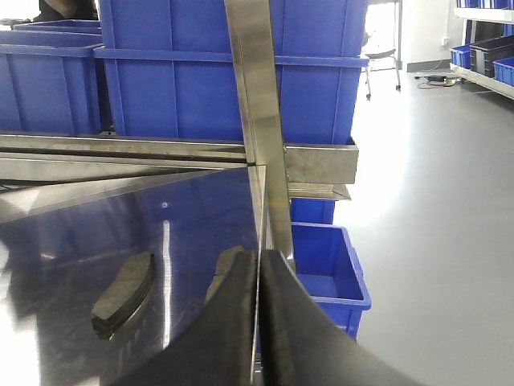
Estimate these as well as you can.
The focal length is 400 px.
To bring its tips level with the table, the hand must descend 16.8 centimeters.
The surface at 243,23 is 22.4 centimeters above the table.
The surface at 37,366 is 0.0 centimeters above the table.
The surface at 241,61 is 17.2 centimeters above the table.
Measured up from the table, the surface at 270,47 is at 18.8 centimeters.
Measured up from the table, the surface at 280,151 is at 2.3 centimeters.
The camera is 24.2 centimeters above the table.
